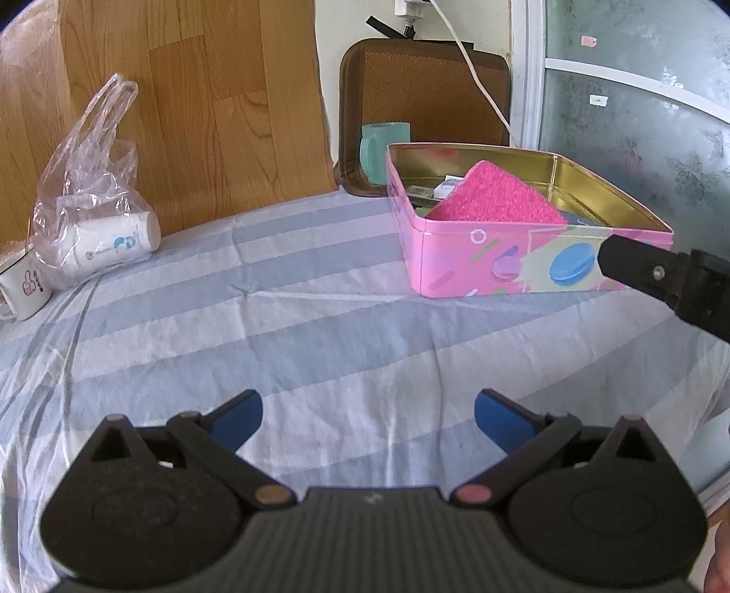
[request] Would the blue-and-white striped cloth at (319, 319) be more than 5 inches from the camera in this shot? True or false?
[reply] True
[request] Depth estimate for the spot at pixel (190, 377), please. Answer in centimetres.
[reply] 22.0 centimetres
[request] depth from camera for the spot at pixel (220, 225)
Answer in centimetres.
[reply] 43.5 centimetres
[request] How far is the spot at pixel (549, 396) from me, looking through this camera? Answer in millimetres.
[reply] 200 millimetres
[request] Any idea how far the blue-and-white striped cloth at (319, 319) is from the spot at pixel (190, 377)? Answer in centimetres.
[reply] 11.0 centimetres
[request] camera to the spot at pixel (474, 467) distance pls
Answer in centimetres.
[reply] 16.8 centimetres
